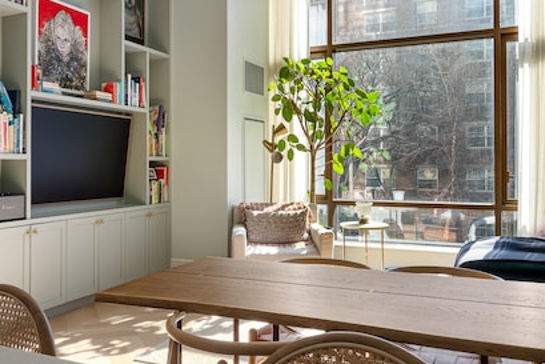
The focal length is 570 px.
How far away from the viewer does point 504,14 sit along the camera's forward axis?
5.61 meters

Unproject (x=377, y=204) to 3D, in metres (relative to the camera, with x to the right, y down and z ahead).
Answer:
(1.09, 0.23, 6.02)

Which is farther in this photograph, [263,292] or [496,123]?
[496,123]

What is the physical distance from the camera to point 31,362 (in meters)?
0.75

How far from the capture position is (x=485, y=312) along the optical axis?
1.75 metres

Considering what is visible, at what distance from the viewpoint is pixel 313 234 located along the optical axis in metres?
5.07

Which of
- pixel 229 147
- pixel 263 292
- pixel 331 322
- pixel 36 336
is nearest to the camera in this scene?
pixel 36 336

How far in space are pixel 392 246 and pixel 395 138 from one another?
1.11 metres

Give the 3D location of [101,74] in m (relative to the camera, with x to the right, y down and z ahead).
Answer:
(-1.50, -0.95, 4.84)

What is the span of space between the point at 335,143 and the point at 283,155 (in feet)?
1.95

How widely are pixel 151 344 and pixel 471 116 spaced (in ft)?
12.7

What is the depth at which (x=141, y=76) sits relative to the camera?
515cm

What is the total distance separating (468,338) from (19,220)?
319 cm

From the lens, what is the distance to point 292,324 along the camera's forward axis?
1659mm

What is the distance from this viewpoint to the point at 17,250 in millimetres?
3745

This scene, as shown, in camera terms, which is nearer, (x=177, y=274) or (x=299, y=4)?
(x=177, y=274)

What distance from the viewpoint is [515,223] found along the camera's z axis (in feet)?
18.4

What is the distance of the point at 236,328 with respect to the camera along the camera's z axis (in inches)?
92.5

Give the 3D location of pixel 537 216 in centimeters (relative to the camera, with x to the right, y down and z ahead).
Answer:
(237, 31, 531)

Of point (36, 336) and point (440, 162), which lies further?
point (440, 162)

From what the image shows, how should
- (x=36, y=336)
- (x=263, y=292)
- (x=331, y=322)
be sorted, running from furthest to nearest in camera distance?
(x=263, y=292) → (x=331, y=322) → (x=36, y=336)

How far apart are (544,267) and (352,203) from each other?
8.02 ft

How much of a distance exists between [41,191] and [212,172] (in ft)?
5.47
